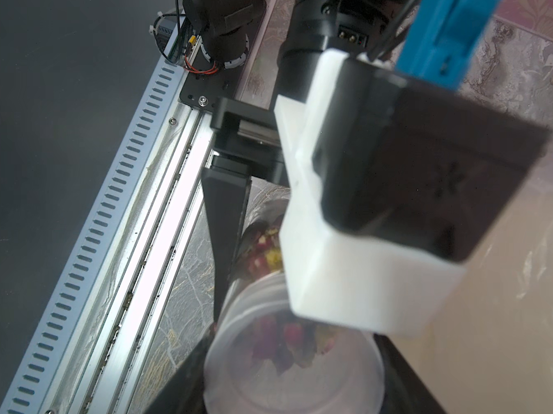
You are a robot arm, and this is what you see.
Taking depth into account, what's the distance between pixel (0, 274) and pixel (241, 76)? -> ~38.7 centimeters
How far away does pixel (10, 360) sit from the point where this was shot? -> Around 34.2 centimeters.
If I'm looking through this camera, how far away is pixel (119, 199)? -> It's about 37.6 centimeters away.
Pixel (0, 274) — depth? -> Roughly 35.4 centimeters from the viewpoint.
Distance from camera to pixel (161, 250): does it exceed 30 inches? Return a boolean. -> false
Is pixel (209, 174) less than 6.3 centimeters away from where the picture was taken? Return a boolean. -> false
